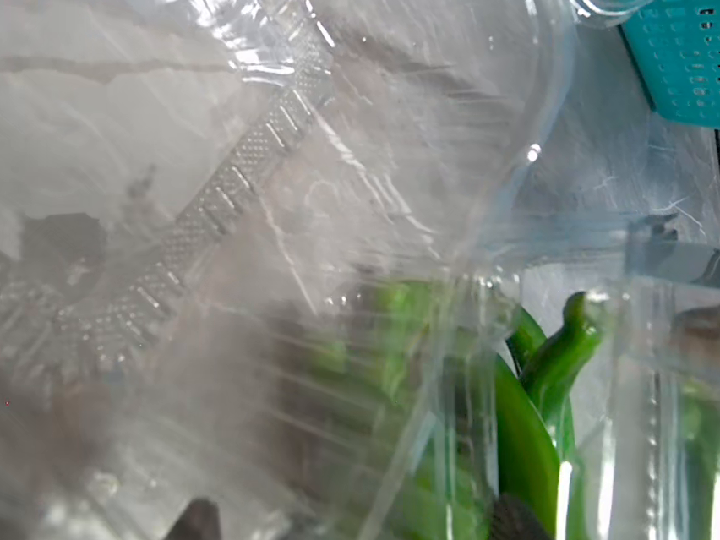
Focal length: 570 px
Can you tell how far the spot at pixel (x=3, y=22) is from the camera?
Roughly 90 mm.
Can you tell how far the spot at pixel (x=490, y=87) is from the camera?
Roughly 205 mm.
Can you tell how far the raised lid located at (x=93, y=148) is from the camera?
Roughly 102 mm.
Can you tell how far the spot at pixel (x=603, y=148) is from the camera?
Roughly 297 mm.
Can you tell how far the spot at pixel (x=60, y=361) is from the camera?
Roughly 102 mm.
